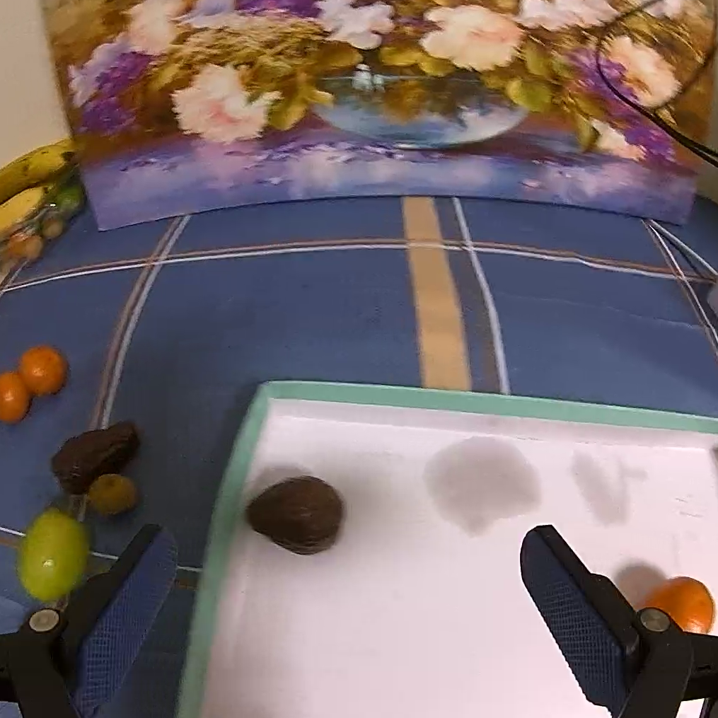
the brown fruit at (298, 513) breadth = 3.8 cm
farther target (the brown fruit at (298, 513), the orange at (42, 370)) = The orange
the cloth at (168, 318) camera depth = 27.4 cm
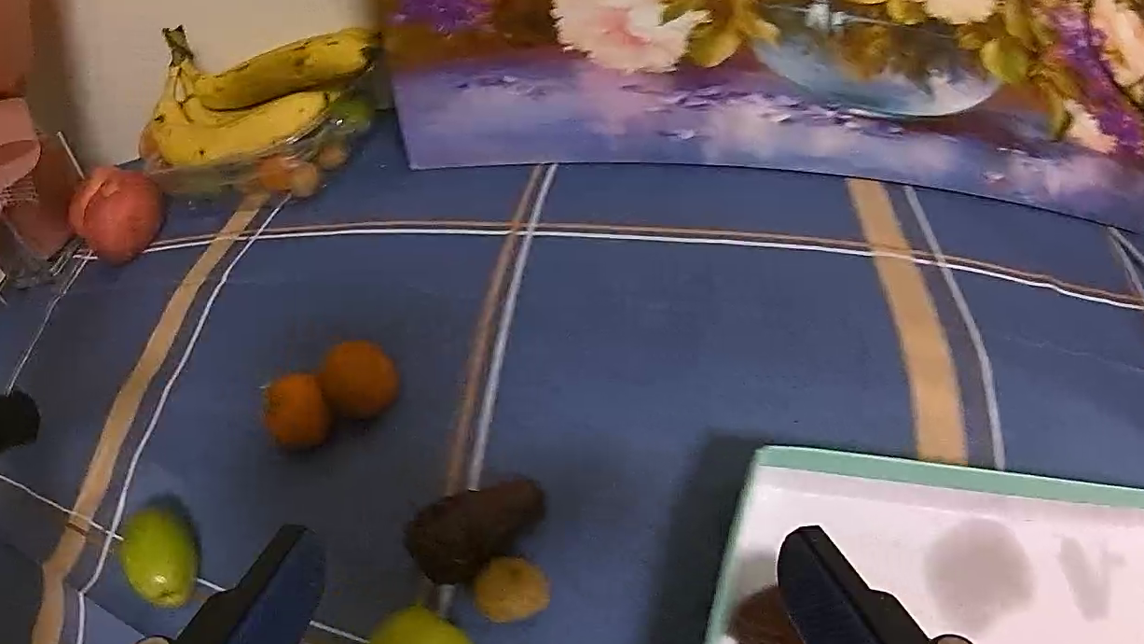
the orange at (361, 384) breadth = 3.4 cm
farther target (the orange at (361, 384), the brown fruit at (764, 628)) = The orange
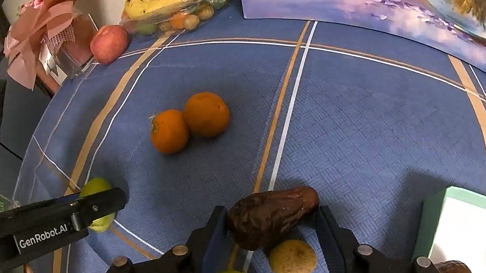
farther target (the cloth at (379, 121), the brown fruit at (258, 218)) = The cloth
